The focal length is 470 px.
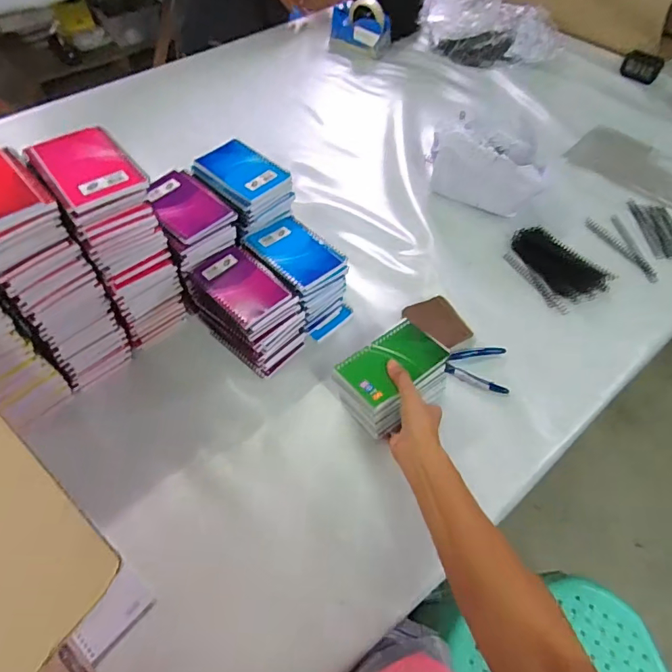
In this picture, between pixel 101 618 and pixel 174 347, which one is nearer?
pixel 101 618

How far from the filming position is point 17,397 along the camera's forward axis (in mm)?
588

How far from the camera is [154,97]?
112.0 cm

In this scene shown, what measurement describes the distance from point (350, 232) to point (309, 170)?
0.770 feet

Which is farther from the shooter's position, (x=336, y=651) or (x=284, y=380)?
(x=284, y=380)

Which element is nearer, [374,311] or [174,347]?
[174,347]

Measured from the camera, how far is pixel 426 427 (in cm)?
51.7

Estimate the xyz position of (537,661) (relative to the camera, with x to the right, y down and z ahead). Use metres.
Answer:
(0.144, 0.234, 0.335)

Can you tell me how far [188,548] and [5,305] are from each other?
35.8cm

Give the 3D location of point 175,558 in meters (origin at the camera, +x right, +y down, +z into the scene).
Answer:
(-0.196, 0.272, 0.570)

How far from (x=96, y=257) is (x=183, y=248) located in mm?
112

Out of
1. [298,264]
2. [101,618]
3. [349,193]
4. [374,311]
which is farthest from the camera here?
[349,193]

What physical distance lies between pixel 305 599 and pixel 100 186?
54.3cm

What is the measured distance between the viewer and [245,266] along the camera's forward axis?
676 millimetres

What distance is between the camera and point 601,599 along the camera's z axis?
0.75 meters

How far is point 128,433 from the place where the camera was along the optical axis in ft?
2.04

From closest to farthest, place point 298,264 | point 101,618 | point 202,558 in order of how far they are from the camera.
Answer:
point 101,618 → point 202,558 → point 298,264

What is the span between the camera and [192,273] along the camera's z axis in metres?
0.68

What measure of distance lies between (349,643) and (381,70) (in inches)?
52.17

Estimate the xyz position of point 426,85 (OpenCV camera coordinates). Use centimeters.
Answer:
(24.2, -66.8, 124.2)

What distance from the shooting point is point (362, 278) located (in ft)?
2.85

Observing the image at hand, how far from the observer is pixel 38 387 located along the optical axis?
0.61 meters

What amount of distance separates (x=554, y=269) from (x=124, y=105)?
39.87 inches
